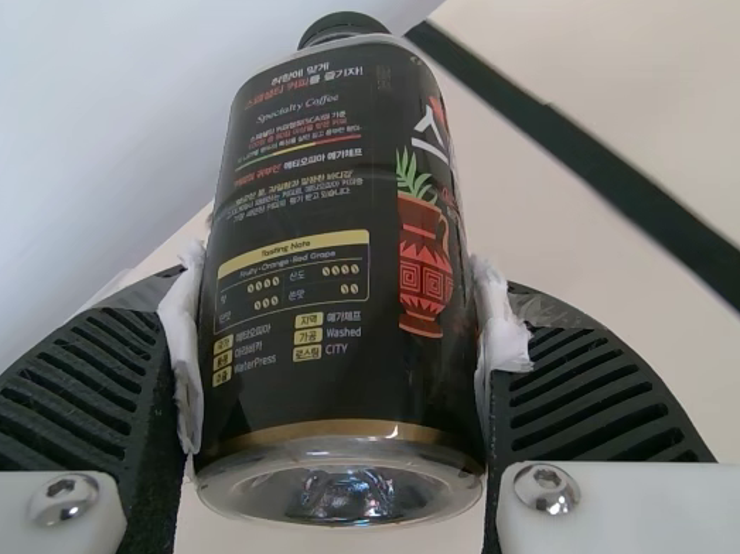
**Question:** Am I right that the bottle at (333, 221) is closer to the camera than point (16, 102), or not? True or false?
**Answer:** true

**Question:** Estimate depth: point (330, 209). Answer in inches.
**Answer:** Looks like 3.9in.

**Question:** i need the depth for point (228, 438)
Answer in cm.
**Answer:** It's about 9.0cm away.

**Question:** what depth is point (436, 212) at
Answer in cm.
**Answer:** About 10.6cm from the camera.

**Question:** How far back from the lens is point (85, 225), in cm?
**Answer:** 37.9cm, roughly.

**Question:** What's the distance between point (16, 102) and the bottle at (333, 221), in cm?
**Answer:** Approximately 30.2cm.

